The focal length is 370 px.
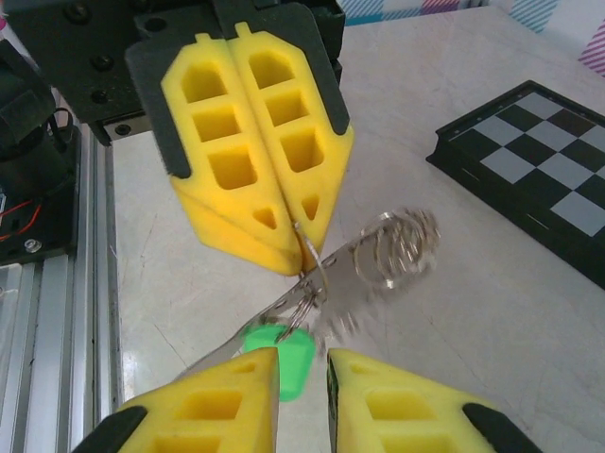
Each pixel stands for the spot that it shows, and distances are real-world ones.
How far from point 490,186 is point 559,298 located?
0.124 meters

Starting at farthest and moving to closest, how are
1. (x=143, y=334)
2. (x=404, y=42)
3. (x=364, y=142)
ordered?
(x=404, y=42), (x=364, y=142), (x=143, y=334)

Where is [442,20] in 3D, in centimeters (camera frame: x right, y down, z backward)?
(26.4, -37.9, -67.0)

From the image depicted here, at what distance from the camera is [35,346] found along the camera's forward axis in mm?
309

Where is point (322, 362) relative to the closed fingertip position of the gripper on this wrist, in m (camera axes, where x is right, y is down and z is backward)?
(0.018, 0.073, -0.203)

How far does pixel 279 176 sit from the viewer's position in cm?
9.8

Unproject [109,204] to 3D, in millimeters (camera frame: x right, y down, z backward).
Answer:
(-205, -26, -400)

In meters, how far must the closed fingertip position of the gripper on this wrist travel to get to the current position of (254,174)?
0.051

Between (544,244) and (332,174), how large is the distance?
0.351 m

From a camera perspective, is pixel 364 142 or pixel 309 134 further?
pixel 364 142

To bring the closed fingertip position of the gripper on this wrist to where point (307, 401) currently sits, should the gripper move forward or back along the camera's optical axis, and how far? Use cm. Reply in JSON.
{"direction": "forward", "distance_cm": 18.5}

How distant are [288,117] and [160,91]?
0.113 ft

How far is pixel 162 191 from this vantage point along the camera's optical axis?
0.409m

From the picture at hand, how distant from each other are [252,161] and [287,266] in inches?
1.15

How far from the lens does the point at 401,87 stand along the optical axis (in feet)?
1.755

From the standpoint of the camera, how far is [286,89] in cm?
10.0

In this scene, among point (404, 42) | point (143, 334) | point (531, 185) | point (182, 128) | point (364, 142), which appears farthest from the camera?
point (404, 42)

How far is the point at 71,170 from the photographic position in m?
0.411

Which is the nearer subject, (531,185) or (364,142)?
(531,185)

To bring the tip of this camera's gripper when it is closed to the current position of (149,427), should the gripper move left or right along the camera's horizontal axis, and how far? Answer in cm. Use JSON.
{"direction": "left", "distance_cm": 2.5}

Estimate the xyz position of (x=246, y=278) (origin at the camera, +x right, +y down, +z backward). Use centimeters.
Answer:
(-4.8, 4.7, -34.2)

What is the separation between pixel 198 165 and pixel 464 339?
0.291 metres

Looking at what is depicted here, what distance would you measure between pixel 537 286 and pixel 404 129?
0.794 feet

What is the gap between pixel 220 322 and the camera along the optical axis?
316 millimetres

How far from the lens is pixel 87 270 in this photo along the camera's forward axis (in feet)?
1.139

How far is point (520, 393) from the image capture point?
0.281m

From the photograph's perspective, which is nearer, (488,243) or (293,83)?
(293,83)
